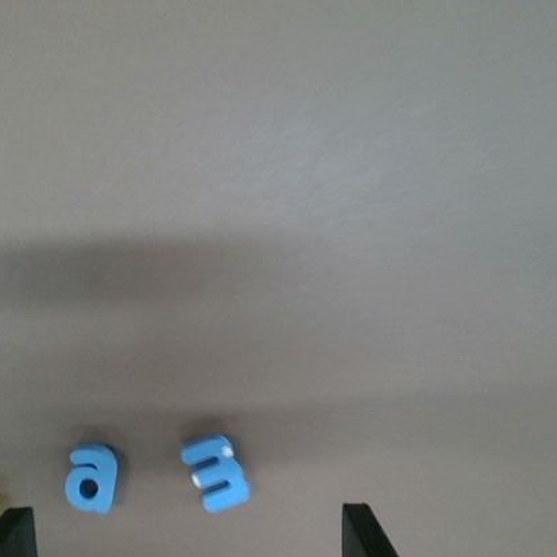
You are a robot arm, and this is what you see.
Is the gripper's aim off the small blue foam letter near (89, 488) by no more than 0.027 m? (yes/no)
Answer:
no
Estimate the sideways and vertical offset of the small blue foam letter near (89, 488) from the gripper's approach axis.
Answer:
0.056 m left; 0.035 m down
